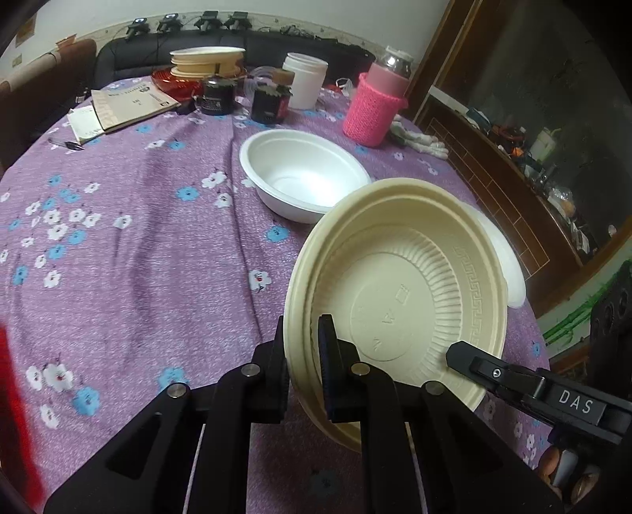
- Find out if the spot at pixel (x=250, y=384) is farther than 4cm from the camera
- yes
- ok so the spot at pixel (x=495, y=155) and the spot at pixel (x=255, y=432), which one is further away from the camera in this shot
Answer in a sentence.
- When the spot at pixel (x=495, y=155) and the spot at pixel (x=255, y=432) are compared by camera distance, the farther is the spot at pixel (x=495, y=155).
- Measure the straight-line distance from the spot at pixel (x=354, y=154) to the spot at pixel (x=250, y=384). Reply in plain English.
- Straight-line distance, the spot at pixel (x=354, y=154) to the spot at pixel (x=250, y=384): 35.0cm.
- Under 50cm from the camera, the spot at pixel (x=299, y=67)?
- yes
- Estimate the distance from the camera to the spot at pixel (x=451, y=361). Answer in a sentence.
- The estimated depth of the spot at pixel (x=451, y=361) from the camera is 12.5cm.
